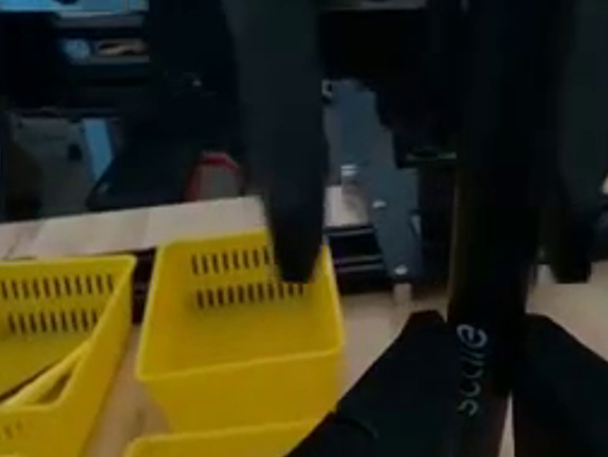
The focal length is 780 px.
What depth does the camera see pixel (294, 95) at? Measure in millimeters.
It's roughly 105 mm from the lens.

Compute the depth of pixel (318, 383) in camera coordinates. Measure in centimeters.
Its depth is about 43.2 cm.

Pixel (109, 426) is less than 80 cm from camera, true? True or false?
True.

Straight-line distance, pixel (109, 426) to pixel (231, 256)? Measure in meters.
approx 0.143 m

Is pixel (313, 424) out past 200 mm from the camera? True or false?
True.

